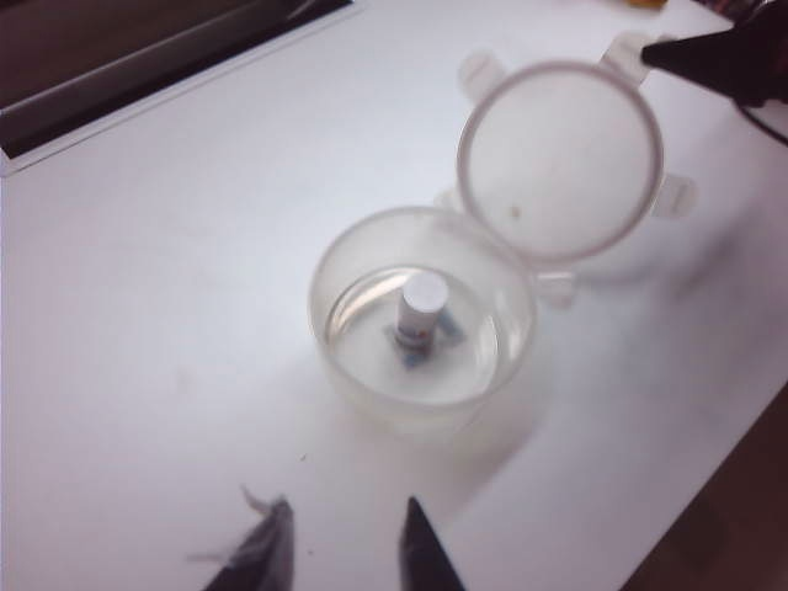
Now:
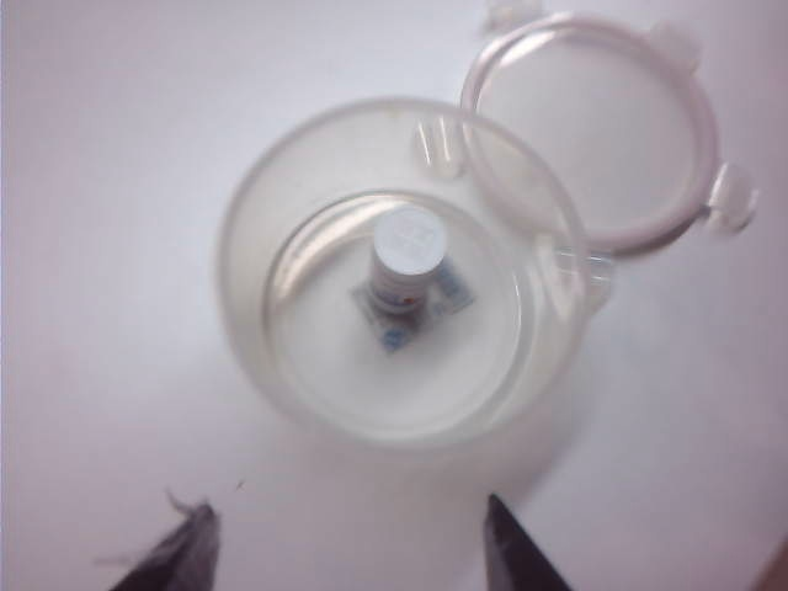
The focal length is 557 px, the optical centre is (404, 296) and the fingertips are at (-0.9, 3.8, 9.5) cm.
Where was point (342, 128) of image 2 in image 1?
[386, 222]
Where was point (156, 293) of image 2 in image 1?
[255, 328]
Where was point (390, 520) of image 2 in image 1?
[408, 481]
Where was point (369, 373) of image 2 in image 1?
[395, 383]
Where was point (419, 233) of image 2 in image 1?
[431, 287]
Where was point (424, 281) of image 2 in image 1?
[433, 320]
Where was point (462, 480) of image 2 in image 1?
[458, 456]
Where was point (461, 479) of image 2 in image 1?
[457, 455]
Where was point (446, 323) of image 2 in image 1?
[446, 353]
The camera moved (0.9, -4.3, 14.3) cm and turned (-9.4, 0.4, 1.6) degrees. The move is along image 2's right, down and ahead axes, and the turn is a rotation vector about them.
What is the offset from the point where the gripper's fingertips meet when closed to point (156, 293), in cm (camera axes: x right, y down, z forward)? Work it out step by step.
Match in image 1: (255, 328)
Lens distortion: small
Without the rotation = (255, 328) rotated by (9.4, -0.4, -1.6) degrees = (250, 241)
Shift in x = 250 - 156 = 94 px
Pixels from centre = 250 - 404 = -154 px
Depth = (focal length × move right - pixels from centre × move ahead) / shift = (557 × 0.9 - (-154) × 14.3) / 94 = (501.3 - (-2202.2)) / 94 = 2703.5 / 94 = 28.8 cm
Right of the camera = (x - centre x) × depth / focal length = (156 - 404) × 28.8 / 557 = -12.8 cm
Down from the camera = (y - centre y) × depth / focal length = (293 - 296) × 28.8 / 557 = -0.2 cm
From the fingertips = (right, down, depth) - fingertips = (-12.8, -0.2, 28.8) - (-0.9, 3.8, 9.5) = (-11.9, -4.0, 19.3) cm
Between the fingers? no
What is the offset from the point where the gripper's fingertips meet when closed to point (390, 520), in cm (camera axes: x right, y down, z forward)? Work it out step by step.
Match in image 1: (408, 481)
Lens distortion: small
Without the rotation = (408, 481) rotated by (9.4, -0.4, -1.6) degrees = (408, 384)
Shift in y = 384 - 520 = -136 px
Pixels from centre = 384 - 296 = 88 px
Depth = (focal length × move down - pixels from centre × move ahead) / shift = (557 × (-4.3) - 88 × 14.3) / (-136) = (-2395.1 - 1258.4) / (-136) = -3653.5 / (-136) = 26.9 cm
Right of the camera = (x - centre x) × depth / focal length = (390 - 404) × 26.9 / 557 = -0.7 cm
Down from the camera = (y - centre y) × depth / focal length = (520 - 296) × 26.9 / 557 = 10.8 cm
From the fingertips = (right, down, depth) - fingertips = (-0.7, 10.8, 26.9) - (-0.9, 3.8, 9.5) = (0.2, 7.0, 17.4) cm
Between the fingers? no
